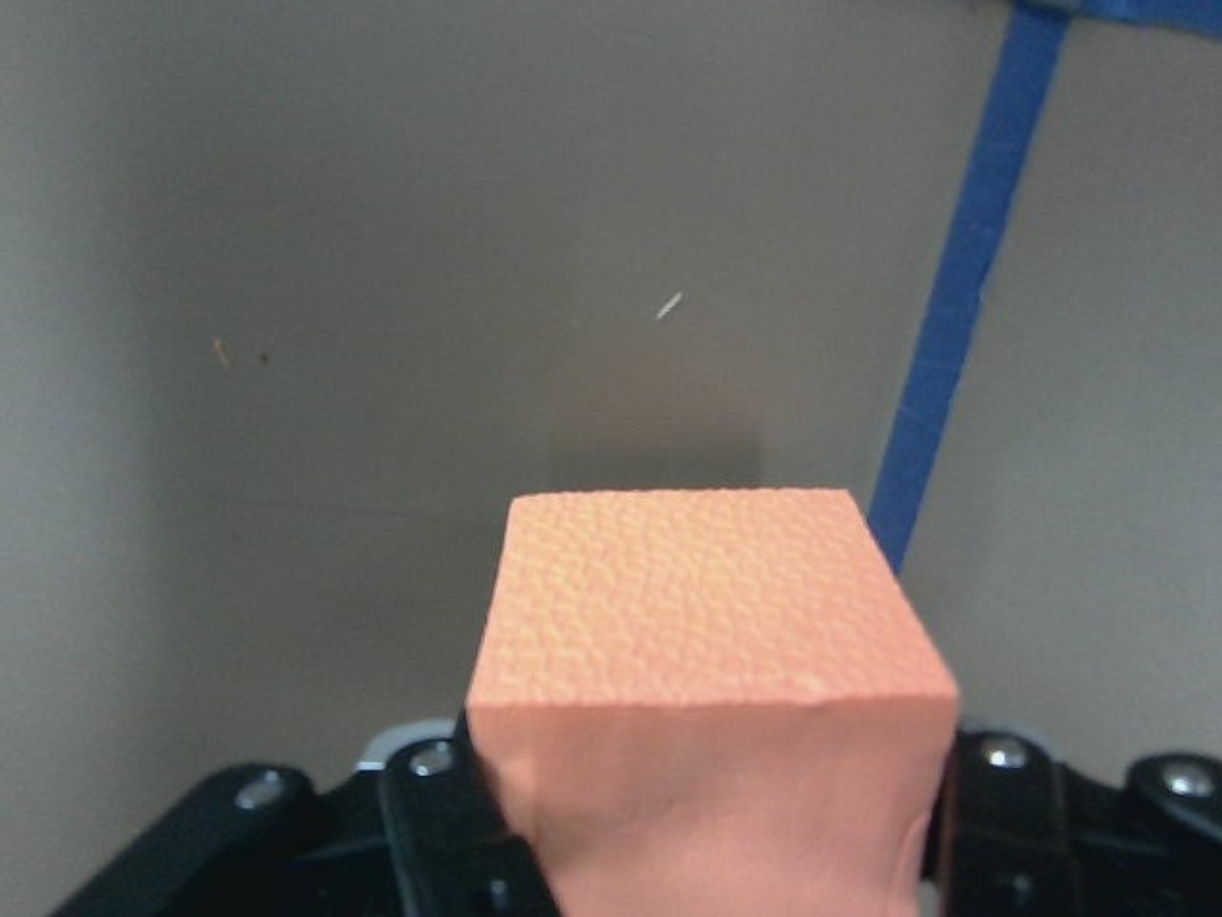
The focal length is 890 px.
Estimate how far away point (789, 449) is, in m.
0.170
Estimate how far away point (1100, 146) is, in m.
0.152
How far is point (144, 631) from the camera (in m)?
0.181
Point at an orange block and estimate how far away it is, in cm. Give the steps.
Pixel: (715, 698)
Endpoints: (468, 703), (955, 703)
Size in the image = 955 − 468 = 487 px
Real size ≈ 6.2 cm
Distance = focal length × real size ÷ size in the image = 890 × 6.2 ÷ 487 = 11.3 cm
